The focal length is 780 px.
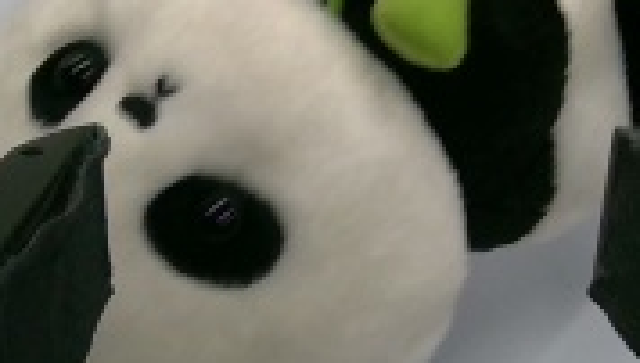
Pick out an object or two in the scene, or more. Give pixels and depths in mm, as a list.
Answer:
- plush panda [282, 192]: 160 mm

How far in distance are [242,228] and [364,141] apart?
31mm

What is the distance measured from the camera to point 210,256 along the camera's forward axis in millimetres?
161

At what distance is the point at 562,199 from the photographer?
203 millimetres

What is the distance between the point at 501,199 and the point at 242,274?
7.1 centimetres

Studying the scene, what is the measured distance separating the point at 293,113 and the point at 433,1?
0.04 metres

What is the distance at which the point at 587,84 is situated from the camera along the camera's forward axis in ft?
0.64

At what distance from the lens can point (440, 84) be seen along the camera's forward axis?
0.18m

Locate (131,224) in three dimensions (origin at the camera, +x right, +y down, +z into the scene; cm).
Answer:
(-3.9, 0.9, 15.8)

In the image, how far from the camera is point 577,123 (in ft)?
0.64

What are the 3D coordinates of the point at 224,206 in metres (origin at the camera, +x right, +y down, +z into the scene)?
(-0.020, 0.005, 0.160)

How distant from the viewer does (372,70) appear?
0.17 m

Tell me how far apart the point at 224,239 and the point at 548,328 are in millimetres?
144

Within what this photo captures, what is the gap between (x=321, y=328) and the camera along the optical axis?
16.7cm

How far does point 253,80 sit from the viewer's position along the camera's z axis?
158 millimetres
